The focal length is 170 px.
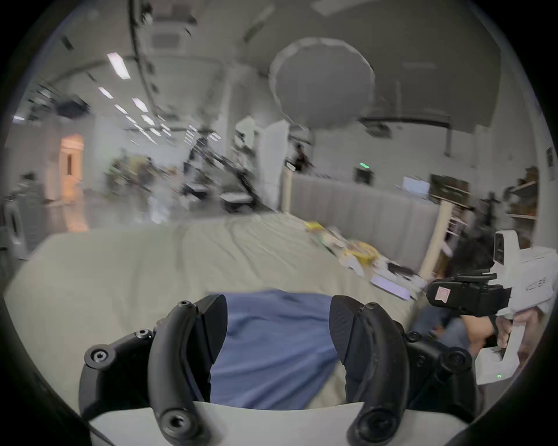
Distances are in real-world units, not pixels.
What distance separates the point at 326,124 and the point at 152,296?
162.1 cm

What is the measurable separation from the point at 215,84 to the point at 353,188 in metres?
7.94

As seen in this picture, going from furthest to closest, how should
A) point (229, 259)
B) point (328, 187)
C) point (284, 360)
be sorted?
point (328, 187), point (229, 259), point (284, 360)

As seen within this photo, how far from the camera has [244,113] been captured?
17.688ft

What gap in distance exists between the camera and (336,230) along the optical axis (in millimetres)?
1008

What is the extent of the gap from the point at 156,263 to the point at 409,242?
1.14m

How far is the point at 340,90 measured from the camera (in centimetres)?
96.9

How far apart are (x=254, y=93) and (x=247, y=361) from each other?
751.0 centimetres

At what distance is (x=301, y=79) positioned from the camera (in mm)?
945

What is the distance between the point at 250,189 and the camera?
3133 mm

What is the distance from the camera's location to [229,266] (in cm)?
58.7

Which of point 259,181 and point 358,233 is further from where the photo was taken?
point 259,181

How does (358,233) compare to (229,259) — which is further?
(358,233)

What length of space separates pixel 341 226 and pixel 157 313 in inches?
40.28

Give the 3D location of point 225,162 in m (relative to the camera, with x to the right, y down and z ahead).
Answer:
(-0.961, -1.099, 2.726)

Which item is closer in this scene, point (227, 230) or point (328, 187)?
point (227, 230)

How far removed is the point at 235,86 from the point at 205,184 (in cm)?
430.0

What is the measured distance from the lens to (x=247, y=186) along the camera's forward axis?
3.09 meters

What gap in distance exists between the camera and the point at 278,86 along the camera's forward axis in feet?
3.30

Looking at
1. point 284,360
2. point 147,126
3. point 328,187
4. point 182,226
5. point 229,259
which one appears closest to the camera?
point 284,360

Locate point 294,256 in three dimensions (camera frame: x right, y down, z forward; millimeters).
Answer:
(70, 148, 731)

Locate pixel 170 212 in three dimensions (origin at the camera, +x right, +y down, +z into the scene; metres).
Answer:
(-2.118, -0.225, 2.776)

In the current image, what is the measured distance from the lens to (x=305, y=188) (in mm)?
1234
